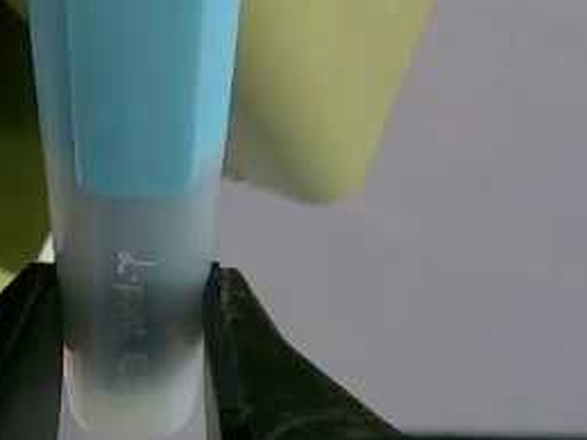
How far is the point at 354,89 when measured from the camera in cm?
22.3

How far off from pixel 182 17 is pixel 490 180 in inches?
22.06

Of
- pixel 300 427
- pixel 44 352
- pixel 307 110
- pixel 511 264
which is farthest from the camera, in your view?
pixel 511 264

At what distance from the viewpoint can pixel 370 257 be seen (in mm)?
633

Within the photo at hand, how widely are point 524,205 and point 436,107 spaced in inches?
3.60

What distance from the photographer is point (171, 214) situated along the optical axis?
11.2 centimetres

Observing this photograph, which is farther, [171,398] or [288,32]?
[288,32]

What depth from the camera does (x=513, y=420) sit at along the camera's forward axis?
59.2 cm

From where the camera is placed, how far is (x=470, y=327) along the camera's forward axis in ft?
2.00

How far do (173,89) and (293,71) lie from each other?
90 mm

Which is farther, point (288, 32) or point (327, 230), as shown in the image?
point (327, 230)

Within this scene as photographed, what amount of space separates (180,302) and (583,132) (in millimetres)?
543

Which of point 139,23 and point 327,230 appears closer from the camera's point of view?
point 139,23

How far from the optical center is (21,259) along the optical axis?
24.6 cm

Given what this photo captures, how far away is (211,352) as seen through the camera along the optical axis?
107mm

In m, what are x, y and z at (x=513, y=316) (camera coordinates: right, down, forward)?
(0.141, 0.062, 0.607)

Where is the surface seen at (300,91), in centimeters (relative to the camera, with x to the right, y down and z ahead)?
(0.1, -2.7, 19.1)

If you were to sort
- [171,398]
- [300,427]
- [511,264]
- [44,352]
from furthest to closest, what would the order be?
[511,264] → [171,398] → [44,352] → [300,427]

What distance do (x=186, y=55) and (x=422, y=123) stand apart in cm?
56.8

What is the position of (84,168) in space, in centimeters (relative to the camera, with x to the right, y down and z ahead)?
(-2.5, -0.6, 10.5)

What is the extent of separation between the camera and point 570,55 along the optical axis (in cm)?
64.0

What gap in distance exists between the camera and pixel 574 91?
0.63m

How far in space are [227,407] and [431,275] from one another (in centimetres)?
54.3
